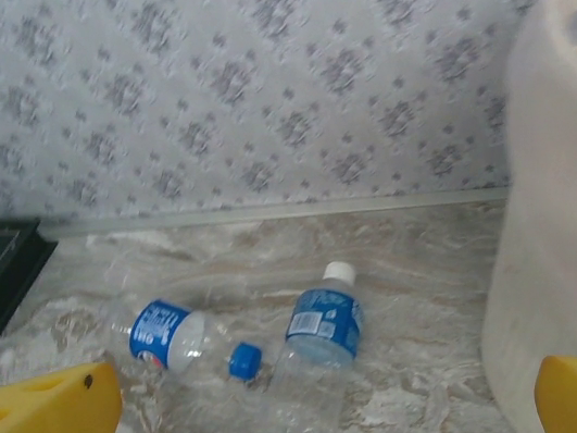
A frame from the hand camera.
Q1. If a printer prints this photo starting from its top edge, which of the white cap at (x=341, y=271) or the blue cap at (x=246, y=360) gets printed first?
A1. the white cap

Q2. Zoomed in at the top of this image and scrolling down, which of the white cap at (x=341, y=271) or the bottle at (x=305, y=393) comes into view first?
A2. the white cap

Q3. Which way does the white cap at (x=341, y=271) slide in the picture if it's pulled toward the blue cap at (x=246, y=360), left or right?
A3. left

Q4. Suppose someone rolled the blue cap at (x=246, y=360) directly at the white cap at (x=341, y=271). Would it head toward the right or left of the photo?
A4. right

